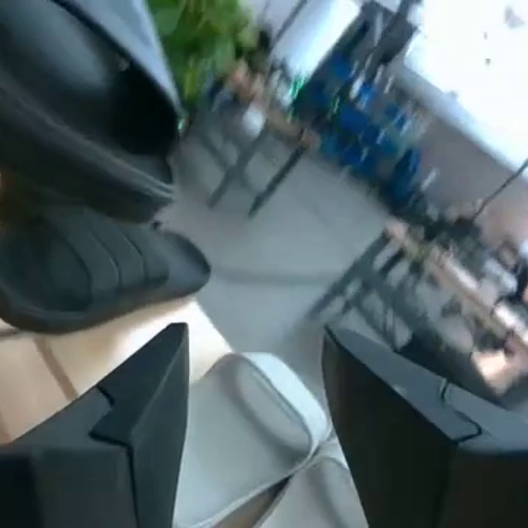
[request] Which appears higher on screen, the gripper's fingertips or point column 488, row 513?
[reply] The gripper's fingertips are higher in the frame.
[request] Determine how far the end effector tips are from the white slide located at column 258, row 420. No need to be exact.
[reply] About 12 in straight-line.
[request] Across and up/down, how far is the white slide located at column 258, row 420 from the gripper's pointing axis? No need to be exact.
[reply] Go 1 in to the right and 8 in down.
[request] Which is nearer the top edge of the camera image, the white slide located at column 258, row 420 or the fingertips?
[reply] The fingertips are nearer the top of the camera image than the white slide located at column 258, row 420.
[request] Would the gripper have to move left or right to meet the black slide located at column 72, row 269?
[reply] Left, as far as I can tell.
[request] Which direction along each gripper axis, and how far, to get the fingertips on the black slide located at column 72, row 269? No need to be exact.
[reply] The TCP reaches the black slide located at column 72, row 269 after a tool-frame translation of 5 in to the left, 3 in down and 9 in forward.
